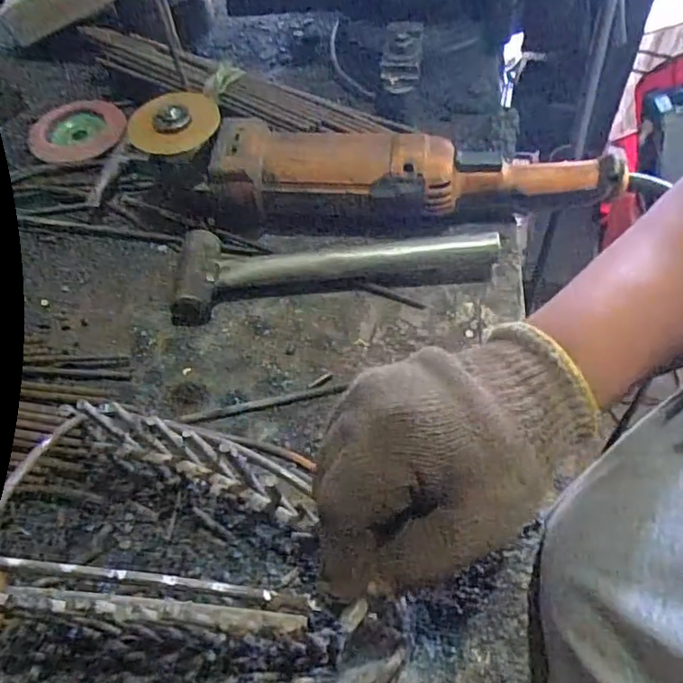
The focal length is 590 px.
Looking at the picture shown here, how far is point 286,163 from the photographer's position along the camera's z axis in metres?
0.45

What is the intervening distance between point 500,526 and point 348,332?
0.22 m

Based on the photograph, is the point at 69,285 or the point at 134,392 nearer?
the point at 134,392

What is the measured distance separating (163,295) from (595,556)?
1.160 ft

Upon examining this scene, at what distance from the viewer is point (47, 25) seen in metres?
0.62

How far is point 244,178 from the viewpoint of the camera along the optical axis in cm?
45.1

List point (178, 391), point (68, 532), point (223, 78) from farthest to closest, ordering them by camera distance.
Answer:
point (223, 78), point (178, 391), point (68, 532)

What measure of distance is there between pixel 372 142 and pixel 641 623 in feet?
1.18

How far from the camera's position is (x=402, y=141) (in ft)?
1.47

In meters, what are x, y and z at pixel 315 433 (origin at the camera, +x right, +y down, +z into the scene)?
(-0.017, 0.061, 0.387)

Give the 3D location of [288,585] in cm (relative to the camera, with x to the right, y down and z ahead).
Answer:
(-2.9, 13.6, 32.9)

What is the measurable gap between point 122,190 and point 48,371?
18.8 centimetres

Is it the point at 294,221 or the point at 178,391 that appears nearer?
the point at 178,391

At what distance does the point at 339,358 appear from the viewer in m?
0.42

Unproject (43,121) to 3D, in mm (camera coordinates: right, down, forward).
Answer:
(-300, -222, 592)

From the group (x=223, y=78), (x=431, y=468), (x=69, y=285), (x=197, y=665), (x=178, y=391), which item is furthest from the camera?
(x=223, y=78)

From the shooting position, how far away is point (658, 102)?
1.22 meters

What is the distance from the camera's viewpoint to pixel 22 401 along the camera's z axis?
389 mm

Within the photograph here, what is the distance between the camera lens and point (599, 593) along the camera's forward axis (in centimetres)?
23.8

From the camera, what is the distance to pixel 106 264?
1.605 feet

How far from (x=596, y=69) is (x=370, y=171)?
378 mm

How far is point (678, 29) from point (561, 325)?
1462mm

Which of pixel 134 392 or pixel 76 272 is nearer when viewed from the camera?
pixel 134 392
